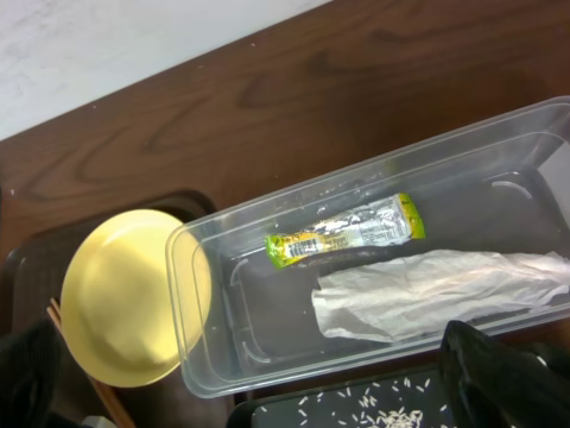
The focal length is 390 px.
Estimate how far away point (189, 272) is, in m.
0.328
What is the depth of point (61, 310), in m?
0.434
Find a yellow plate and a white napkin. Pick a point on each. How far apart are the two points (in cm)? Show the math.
Yellow plate: at (118, 320), depth ≈ 42.9 cm
White napkin: at (392, 301), depth ≈ 32.0 cm
Gap across the image ≈ 26.8 cm
Depth gap = 42.9 − 32.0 = 10.9 cm
Total distance = √(gap across the image² + depth gap²) = √(26.8² + 10.9²) = 28.9 cm
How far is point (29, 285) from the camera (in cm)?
48.5
